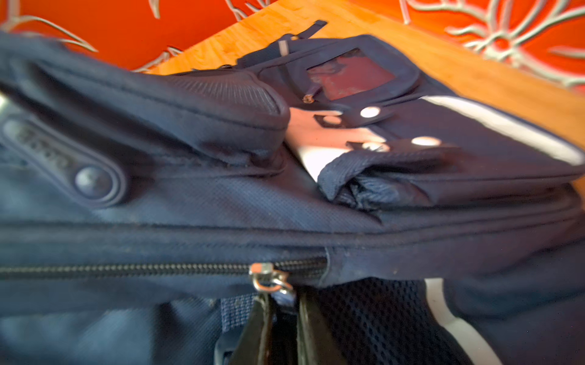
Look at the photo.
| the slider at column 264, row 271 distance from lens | 7 centimetres |
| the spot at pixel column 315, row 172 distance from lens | 9 centimetres |
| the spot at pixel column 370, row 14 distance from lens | 41 centimetres |
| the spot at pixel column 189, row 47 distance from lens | 57 centimetres |
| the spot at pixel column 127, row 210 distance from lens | 6 centimetres |
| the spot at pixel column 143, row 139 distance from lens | 6 centimetres |
